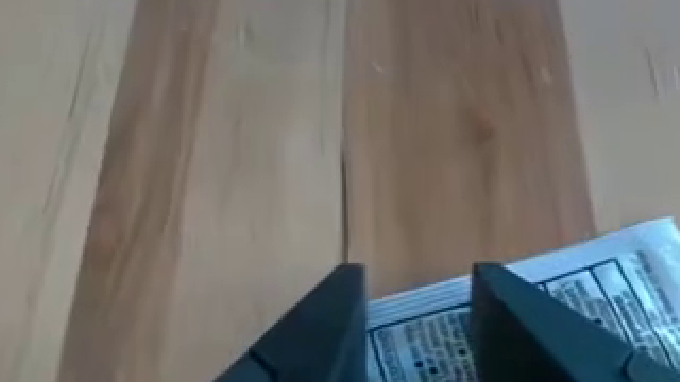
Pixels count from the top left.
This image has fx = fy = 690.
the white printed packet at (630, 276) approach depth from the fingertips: 0.8 cm
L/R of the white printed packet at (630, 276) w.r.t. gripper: right
